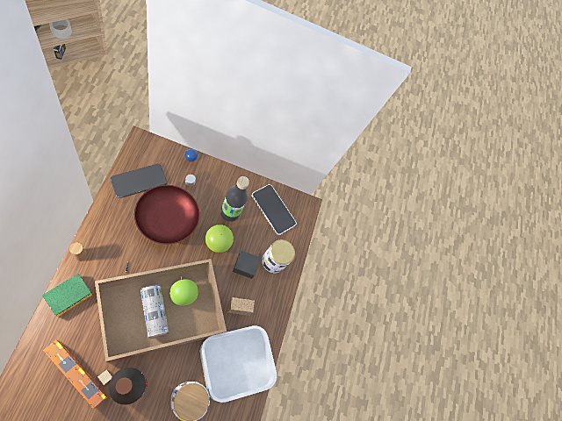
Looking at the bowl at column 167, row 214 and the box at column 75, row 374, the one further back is the bowl.
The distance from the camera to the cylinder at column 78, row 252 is 1.14 m.
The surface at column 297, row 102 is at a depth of 1.29 m.
